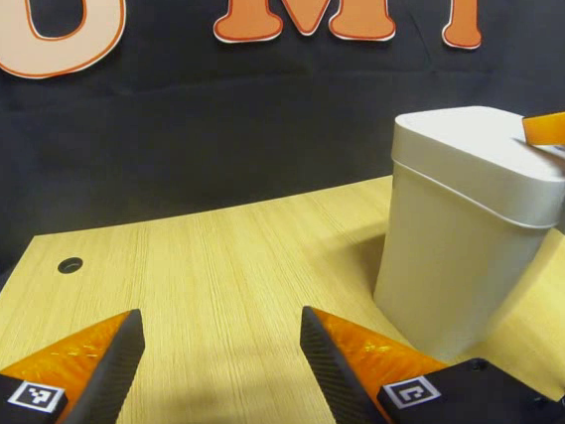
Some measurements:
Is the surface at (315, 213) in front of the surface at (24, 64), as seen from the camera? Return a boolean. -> false
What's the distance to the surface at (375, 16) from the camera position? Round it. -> Roughly 51 centimetres.
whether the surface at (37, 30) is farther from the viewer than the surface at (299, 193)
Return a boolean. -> false
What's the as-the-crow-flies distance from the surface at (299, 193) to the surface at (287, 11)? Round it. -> roughly 44 centimetres
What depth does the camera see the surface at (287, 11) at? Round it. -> About 46 centimetres from the camera.
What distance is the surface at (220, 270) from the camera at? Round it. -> I'd estimate 54 centimetres.
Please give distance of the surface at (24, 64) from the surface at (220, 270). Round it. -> Around 55 centimetres.
